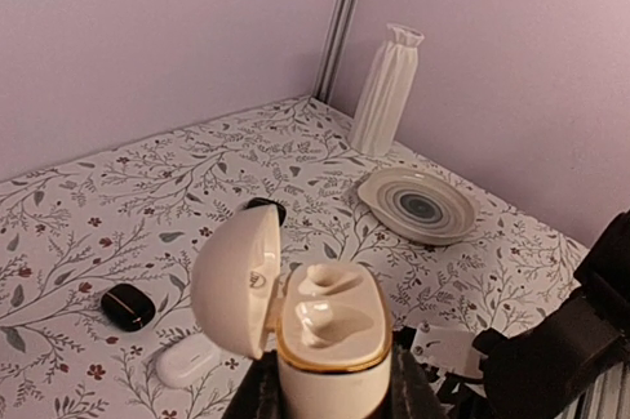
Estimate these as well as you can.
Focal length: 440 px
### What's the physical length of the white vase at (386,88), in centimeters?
The overall length of the white vase at (386,88) works out to 24.3 centimeters.

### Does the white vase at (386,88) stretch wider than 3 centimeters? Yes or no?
Yes.

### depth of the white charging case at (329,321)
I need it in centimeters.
Relative to the camera, the white charging case at (329,321) sits at a depth of 8.2 centimeters.

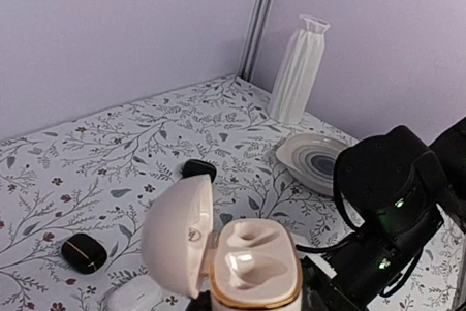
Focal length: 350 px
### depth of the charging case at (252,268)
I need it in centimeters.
Relative to the camera, the charging case at (252,268) sits at a depth of 8.0 centimeters.

